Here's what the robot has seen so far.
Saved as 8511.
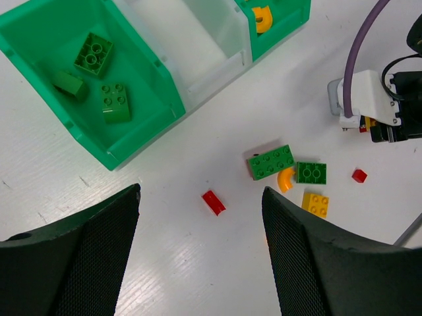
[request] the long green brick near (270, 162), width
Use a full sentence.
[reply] To grasp the long green brick near (270, 162), the gripper must open about 3.2 cm.
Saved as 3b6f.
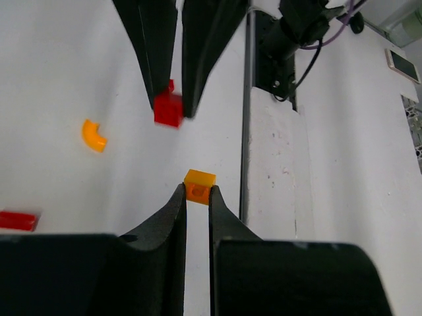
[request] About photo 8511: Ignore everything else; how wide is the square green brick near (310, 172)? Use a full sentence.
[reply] In reality, the square green brick near (310, 172) is 3.2 cm wide.
